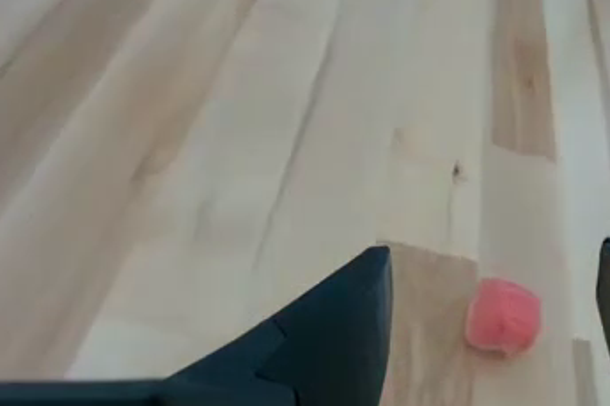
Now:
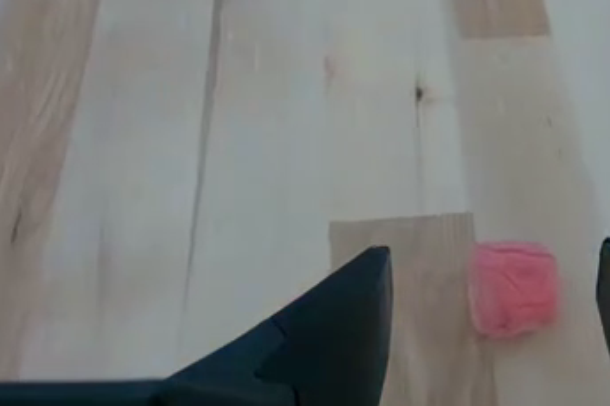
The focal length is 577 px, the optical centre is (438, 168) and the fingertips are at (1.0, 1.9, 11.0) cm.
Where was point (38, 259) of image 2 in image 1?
[153, 197]
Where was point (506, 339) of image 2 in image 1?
[485, 357]
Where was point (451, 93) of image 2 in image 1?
[479, 178]
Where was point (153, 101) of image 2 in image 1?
[262, 115]
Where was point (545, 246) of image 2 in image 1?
[531, 291]
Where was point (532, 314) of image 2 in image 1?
[513, 337]
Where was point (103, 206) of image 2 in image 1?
[210, 176]
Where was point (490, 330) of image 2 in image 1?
[479, 344]
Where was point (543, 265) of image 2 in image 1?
[528, 302]
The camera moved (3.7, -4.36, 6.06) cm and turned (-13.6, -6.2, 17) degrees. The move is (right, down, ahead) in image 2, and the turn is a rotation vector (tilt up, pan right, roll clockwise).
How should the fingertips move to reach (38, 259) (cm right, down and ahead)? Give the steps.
In image 1: (153, 197)
Lens distortion: small
Corrected for the turn = (153, 197) rotated by (13.6, 6.2, -17) degrees = (226, 133)
Shift in x = 226 - 38 = 188 px
Pixels from centre = 226 - 438 = -212 px
Depth = (focal length · move right - pixels from centre · move ahead) / shift = (577 · 3.7 - (-212) · 6.06) / 188 = (2134.9 - (-1284.72)) / 188 = 3419.62 / 188 = 18.2 cm
Right of the camera ≈ -12.8 cm
Down from the camera ≈ 2.9 cm
From the fingertips = (right, down, depth) - fingertips = (-12.8, 2.9, 18.2) - (1.0, 1.9, 11.0) = (-13.8, 1.0, 7.2) cm
Would the fingertips close on that exact spot? no
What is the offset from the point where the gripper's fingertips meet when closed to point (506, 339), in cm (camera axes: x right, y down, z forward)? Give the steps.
In image 1: (485, 357)
Lens distortion: small
Corrected for the turn = (485, 357) rotated by (13.6, 6.2, -17) degrees = (577, 187)
Shift in y = 187 - 339 = -152 px
Pixels from centre = 187 - 168 = 19 px
Depth = (focal length · move down - pixels from centre · move ahead) / shift = (577 · (-4.36) - 19 · 6.06) / (-152) = (-2515.72 - 115.14) / (-152) = -2630.86 / (-152) = 17.3 cm
Right of the camera = (x - centre x) · depth / focal length = (506 - 438) · 17.3 / 577 = 2.0 cm
Down from the camera = (y - centre y) · depth / focal length = (339 - 168) · 17.3 / 577 = 5.1 cm
From the fingertips = (right, down, depth) - fingertips = (2.0, 5.1, 17.3) - (1.0, 1.9, 11.0) = (1.0, 3.2, 6.3) cm
Would the fingertips close on that exact spot? no
